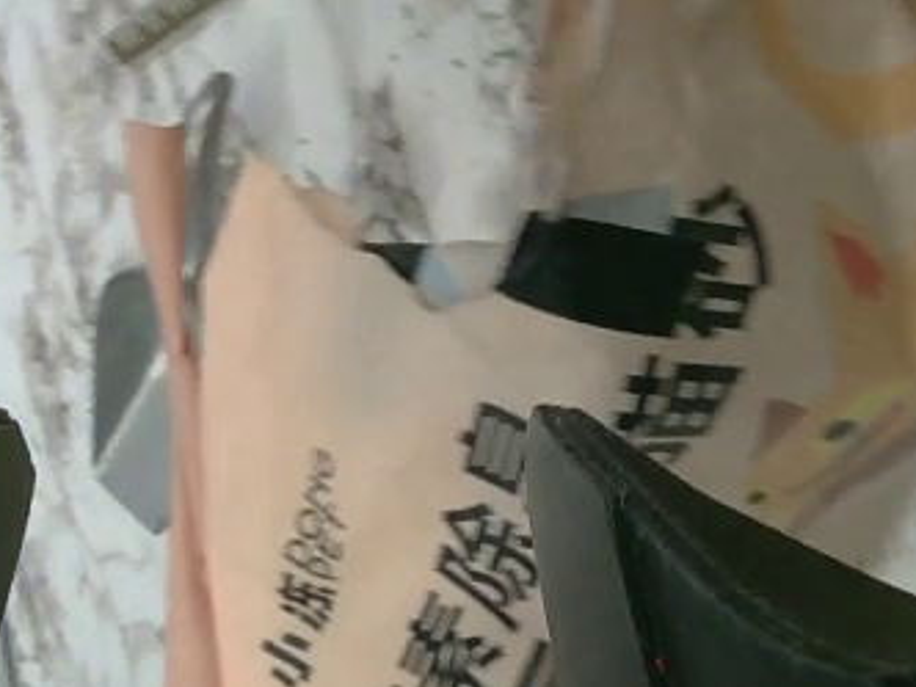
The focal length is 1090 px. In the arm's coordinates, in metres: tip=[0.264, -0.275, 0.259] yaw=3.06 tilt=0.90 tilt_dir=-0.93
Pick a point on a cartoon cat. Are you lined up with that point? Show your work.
Cartoon cat: at (909, 313)
Where the gripper would land if it went straight down: (495, 339)
Offset right in the image ~ 0.051 m
Offset up in the image ~ -0.004 m
Image right, in the arm's axes = (cos(yaw), sin(yaw)) = (cos(3.06), sin(3.06)) = (-0.997, 0.082)
Image up, in the arm's axes = (-sin(yaw), cos(yaw)) = (-0.082, -0.997)
Move = offset right * image right + offset up * image up = 0.051 * (-0.997, 0.082) + (-0.004) * (-0.082, -0.997) = (-0.051, 0.008) m
Target = tip + move = (0.264, -0.275) + (-0.051, 0.008) = (0.213, -0.267) m
Distance to move = sqrt((-0.051)**2 + 0.008**2) = 0.052 m
Lined up (within 0.02 m)? 0.052 >= 0.02, so no
